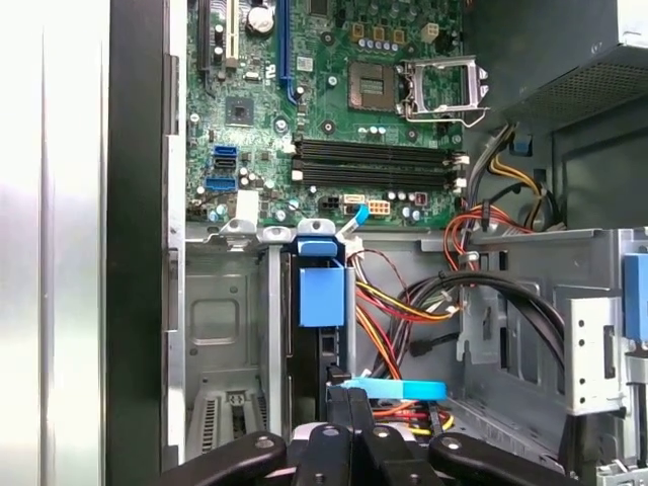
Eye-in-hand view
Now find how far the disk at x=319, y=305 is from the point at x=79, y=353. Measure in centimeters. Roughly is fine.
22 cm.
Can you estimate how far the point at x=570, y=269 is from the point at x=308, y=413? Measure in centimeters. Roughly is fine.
18 cm.
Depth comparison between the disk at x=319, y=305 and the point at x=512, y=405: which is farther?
The point at x=512, y=405.
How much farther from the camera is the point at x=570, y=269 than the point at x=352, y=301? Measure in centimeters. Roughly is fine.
5 cm.
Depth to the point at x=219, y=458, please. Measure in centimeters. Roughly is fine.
9 cm.
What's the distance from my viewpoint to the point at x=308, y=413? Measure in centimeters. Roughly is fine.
18 cm.
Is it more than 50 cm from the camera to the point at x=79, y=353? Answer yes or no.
No.
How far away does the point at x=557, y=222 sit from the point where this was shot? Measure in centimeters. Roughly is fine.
38 cm.
